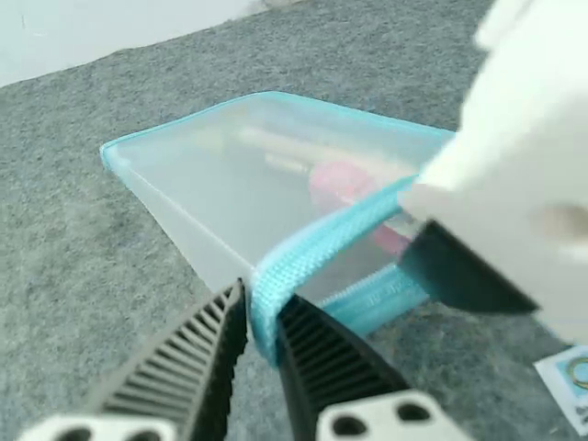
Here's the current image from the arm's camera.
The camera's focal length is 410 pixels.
<question>Determine the distance from the surface at (324, 61) to the surface at (472, 28). Use cm. Round it.</question>
<answer>10</answer>
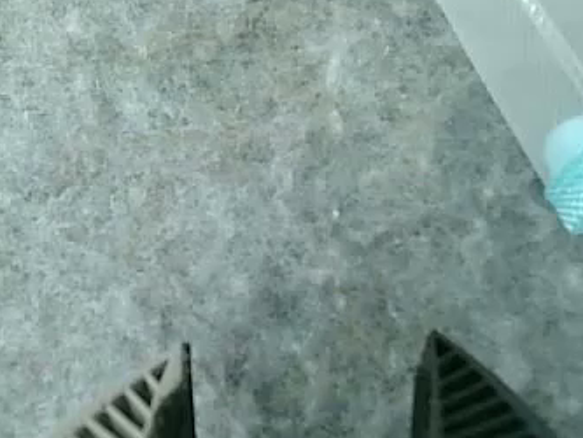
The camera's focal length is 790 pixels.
<question>Determine the distance from the surface at (548, 144) to the surface at (272, 339). Use cm. Round it.</question>
<answer>6</answer>
